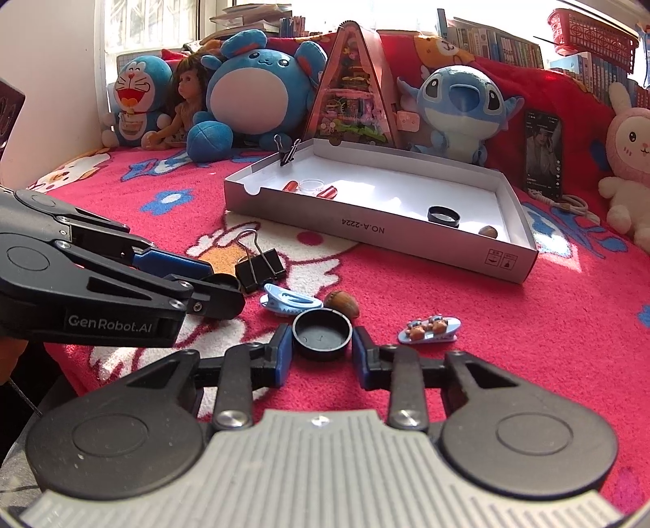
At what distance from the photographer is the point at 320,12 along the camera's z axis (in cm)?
66.2

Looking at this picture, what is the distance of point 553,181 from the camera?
39.7 cm

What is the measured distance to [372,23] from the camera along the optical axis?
62.9cm

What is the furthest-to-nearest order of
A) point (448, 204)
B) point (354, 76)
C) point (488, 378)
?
point (354, 76)
point (448, 204)
point (488, 378)

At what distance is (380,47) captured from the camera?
440 millimetres

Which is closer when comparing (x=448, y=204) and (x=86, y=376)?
(x=86, y=376)

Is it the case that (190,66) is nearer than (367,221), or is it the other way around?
(367,221)

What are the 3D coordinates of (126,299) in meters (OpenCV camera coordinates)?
(-0.067, 0.014, 0.089)

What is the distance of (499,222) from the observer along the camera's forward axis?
309 millimetres

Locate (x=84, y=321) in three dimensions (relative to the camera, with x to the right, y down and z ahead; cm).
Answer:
(-7.7, 2.0, 7.5)

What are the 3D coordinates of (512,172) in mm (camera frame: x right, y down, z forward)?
(340, -152, 445)

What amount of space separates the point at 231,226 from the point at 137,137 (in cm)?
55.8

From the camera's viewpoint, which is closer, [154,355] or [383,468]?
[383,468]

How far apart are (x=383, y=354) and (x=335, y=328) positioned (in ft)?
0.188

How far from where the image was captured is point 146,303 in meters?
0.096

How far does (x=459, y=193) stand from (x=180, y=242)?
1.121ft

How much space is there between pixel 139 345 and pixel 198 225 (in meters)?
0.209

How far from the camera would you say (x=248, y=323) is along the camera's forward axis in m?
0.183

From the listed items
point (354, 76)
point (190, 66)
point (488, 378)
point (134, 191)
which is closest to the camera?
point (488, 378)

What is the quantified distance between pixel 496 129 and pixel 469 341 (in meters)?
0.381

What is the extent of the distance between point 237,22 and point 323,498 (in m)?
0.871

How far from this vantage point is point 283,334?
12.6 cm

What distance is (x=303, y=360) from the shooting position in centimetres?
15.3
